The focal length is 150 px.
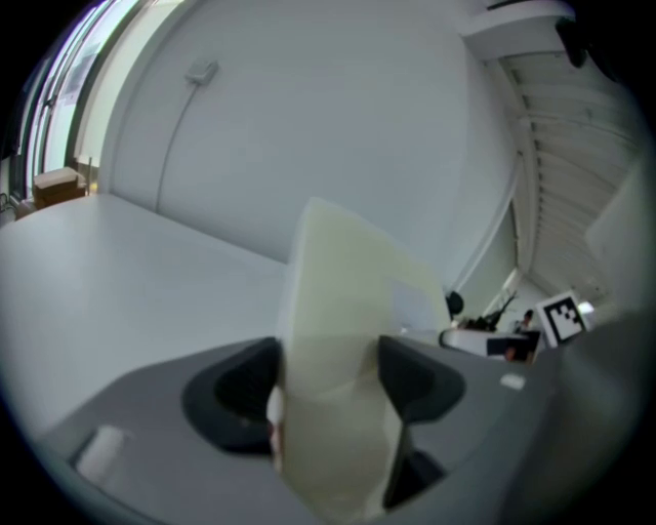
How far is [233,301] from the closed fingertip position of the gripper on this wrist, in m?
0.245

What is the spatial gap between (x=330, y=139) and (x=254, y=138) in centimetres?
23.6

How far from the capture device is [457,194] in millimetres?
667

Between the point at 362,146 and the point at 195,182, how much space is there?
1.850 feet

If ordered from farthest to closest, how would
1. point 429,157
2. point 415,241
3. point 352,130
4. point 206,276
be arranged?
point 415,241 > point 429,157 > point 352,130 > point 206,276

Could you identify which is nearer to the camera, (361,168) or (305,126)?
(305,126)

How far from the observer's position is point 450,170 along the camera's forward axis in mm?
582

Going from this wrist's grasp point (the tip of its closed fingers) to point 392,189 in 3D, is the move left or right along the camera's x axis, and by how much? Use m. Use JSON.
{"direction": "right", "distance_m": 0.244}

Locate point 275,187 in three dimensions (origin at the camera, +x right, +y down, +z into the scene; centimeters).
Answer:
(-17.2, -24.1, 45.1)

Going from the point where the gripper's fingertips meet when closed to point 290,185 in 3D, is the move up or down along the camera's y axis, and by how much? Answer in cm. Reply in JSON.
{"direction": "up", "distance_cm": 30.4}

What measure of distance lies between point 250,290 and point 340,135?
53.0 centimetres

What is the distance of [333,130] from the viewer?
0.407 m

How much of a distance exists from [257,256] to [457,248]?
3.968 feet

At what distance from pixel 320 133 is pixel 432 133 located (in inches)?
19.44

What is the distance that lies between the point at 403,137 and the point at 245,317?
29.61 inches

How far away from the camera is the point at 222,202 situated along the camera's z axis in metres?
0.423

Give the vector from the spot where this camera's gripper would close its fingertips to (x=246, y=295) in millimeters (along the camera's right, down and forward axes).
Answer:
(-178, 16, 184)

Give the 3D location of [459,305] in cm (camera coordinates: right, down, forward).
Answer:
(102.5, 33.5, 97.7)

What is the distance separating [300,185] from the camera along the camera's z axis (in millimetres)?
470

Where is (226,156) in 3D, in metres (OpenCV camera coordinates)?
(-0.312, -0.323, 0.363)

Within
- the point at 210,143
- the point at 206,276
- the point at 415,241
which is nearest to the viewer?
the point at 206,276

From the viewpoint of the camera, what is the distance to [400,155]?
49.6 centimetres

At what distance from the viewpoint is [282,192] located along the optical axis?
1.525 feet

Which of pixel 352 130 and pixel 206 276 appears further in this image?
pixel 352 130

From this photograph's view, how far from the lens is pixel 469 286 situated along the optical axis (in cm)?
162.1

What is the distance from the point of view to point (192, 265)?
276 mm

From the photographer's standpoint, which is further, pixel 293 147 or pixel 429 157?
pixel 429 157
